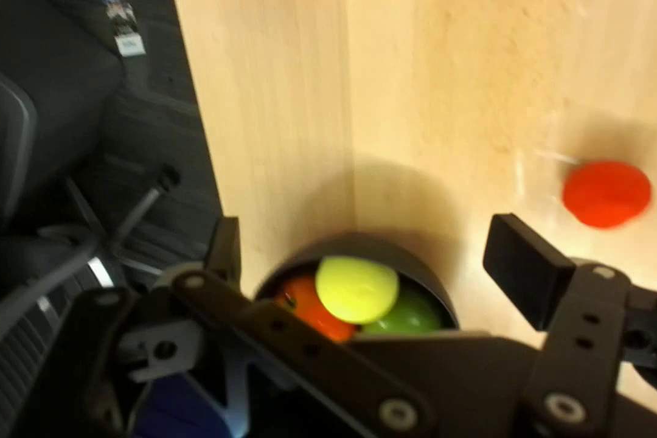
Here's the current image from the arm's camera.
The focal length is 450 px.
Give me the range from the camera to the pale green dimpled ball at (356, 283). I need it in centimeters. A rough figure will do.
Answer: 32 centimeters
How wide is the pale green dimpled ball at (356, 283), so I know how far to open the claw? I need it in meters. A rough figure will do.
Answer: 0.06 meters
